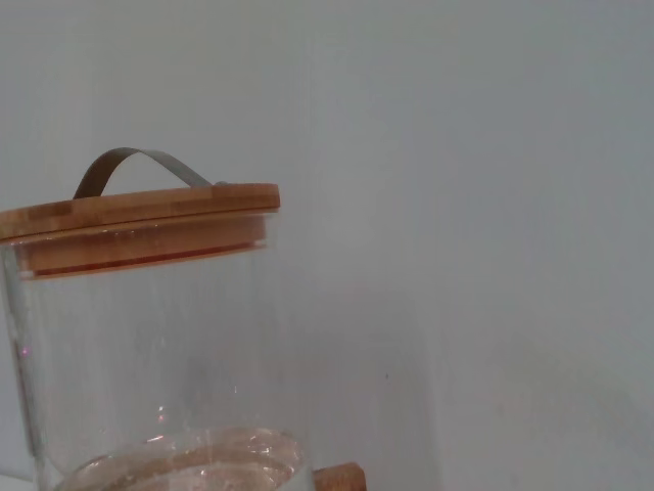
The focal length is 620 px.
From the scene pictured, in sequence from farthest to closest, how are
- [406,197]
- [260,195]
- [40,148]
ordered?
1. [40,148]
2. [406,197]
3. [260,195]

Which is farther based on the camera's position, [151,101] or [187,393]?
[151,101]

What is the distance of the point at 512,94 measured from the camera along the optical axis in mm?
397

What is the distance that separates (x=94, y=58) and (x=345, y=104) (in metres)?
0.272

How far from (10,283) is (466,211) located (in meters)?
0.280

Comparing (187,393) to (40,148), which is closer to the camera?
(187,393)

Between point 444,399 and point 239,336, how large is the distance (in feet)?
0.501

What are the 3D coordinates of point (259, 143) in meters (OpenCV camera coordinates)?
(-0.059, -0.082, 0.492)

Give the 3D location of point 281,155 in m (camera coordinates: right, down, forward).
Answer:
(-0.041, -0.071, 0.482)

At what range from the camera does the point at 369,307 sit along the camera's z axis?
0.461 m

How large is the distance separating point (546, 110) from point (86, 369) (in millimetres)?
322

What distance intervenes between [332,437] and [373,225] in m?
0.175

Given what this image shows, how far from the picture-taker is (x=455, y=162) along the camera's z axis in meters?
0.417

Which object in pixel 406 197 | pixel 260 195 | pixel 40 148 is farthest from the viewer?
pixel 40 148

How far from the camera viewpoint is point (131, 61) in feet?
1.820

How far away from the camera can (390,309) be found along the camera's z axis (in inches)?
17.84

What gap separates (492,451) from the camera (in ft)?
1.427

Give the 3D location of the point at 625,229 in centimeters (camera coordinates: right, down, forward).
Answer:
(17.7, -1.1, 38.0)

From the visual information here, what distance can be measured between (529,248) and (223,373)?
0.219 m

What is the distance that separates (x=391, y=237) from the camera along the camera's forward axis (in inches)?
17.51

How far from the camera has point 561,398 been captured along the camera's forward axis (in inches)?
16.10

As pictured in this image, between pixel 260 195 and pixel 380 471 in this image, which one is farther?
pixel 380 471

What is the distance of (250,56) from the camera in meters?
0.487
